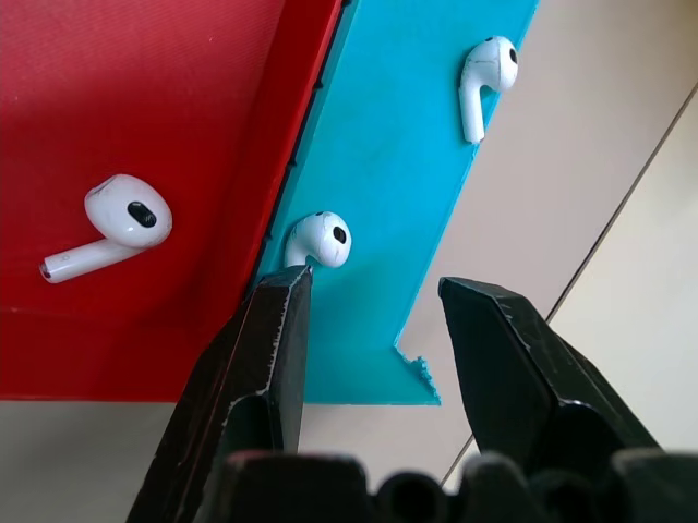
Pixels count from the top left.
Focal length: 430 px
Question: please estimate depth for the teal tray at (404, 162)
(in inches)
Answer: approx. 5.1in

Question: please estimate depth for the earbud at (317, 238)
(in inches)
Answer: approx. 4.4in

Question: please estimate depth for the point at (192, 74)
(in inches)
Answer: approx. 3.9in

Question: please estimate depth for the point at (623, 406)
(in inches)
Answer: approx. 2.4in

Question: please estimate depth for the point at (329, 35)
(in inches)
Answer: approx. 3.6in

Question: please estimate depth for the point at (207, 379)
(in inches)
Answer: approx. 2.5in

